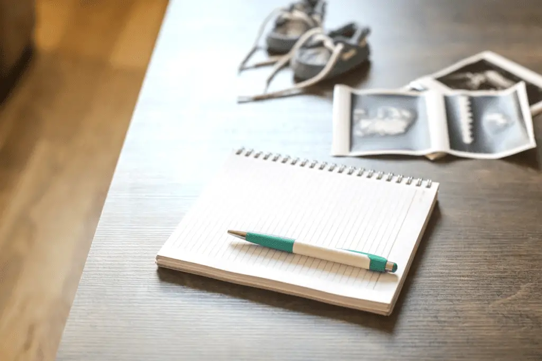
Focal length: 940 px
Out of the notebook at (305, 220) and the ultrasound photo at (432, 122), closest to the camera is the notebook.
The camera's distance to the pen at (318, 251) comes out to seventy-five centimetres.
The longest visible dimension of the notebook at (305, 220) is twenty-one centimetres.
